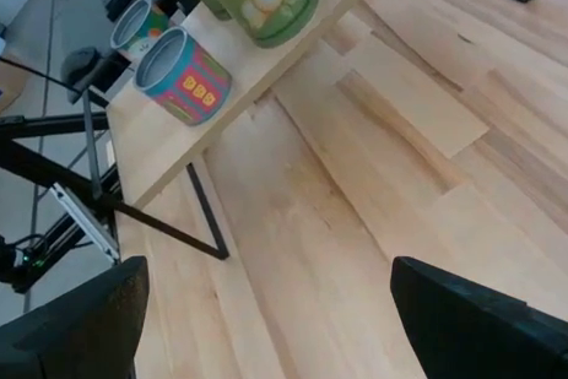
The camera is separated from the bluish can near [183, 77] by 32.2 cm.
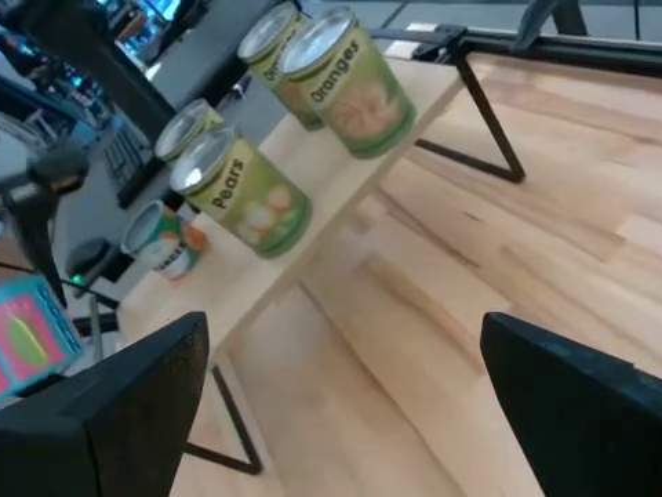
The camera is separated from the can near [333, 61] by 31.0 cm.
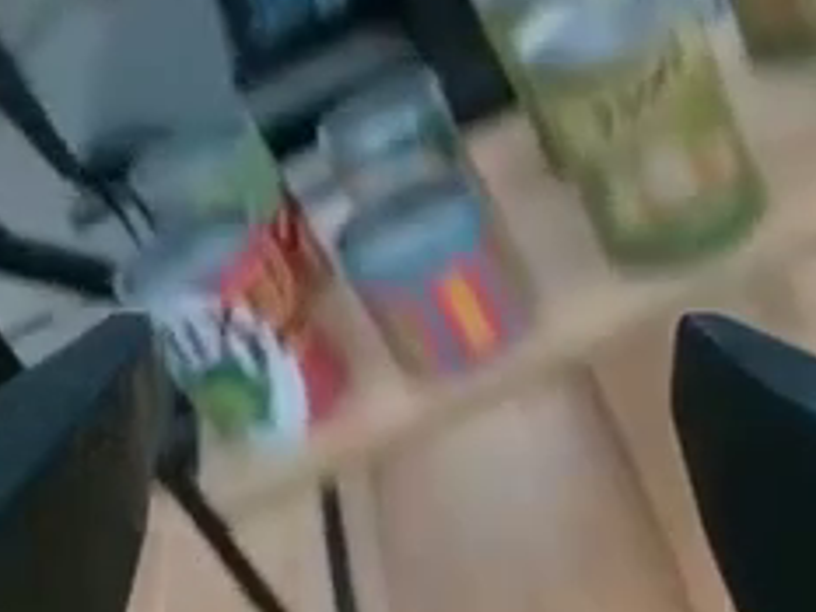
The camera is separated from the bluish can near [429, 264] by 42.7 cm.
